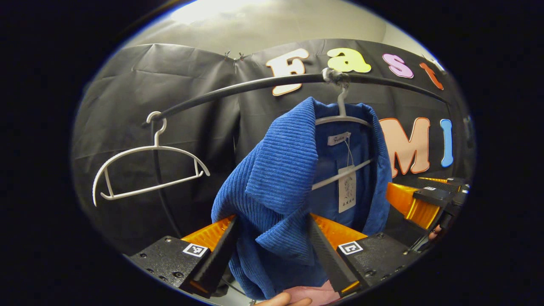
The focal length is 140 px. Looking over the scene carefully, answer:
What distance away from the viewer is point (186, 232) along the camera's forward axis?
41.5cm

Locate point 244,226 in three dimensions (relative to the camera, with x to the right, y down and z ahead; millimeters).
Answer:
(-31, 87, 127)

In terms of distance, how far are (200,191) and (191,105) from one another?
45.7 cm

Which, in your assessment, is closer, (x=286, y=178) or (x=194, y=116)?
(x=286, y=178)

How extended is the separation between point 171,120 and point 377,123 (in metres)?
0.652

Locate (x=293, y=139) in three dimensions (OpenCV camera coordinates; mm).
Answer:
(18, -15, 110)

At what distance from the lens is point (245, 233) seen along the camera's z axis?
0.420ft

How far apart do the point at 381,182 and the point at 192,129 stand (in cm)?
65.0

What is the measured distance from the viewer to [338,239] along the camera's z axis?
7.6 centimetres

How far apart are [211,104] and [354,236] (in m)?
0.734

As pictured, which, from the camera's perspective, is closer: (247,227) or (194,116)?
(247,227)

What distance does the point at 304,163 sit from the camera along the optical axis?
0.102 meters

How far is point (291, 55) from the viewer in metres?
0.578

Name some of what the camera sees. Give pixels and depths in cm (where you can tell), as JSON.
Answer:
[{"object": "white plastic hanger", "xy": [341, 118]}, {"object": "paper tag", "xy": [347, 188]}, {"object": "blue ribbed corduroy jacket", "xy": [276, 187], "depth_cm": 10.2}, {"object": "black metal rail", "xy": [238, 87], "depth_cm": 18.0}]

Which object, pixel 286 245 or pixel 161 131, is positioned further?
pixel 161 131

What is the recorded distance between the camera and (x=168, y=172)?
398 mm

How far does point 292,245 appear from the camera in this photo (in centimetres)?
10.6

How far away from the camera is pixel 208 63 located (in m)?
0.586
